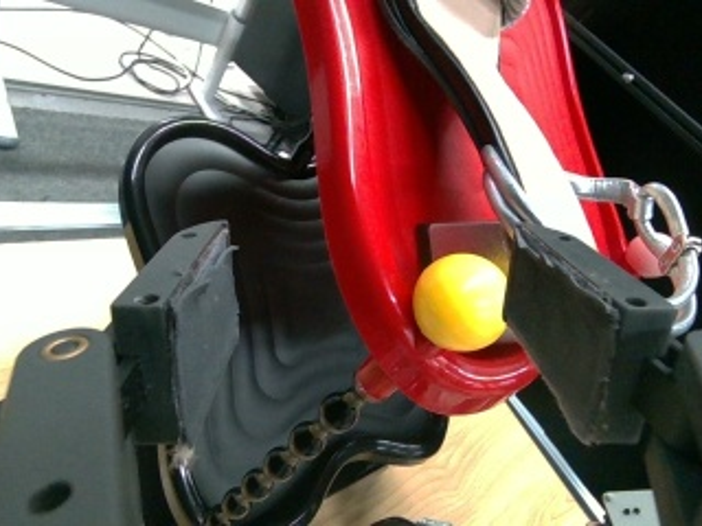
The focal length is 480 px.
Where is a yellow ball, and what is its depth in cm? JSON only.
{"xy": [459, 290], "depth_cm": 14.8}
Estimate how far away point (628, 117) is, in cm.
107.8
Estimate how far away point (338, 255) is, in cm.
16.7
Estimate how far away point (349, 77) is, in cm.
17.8
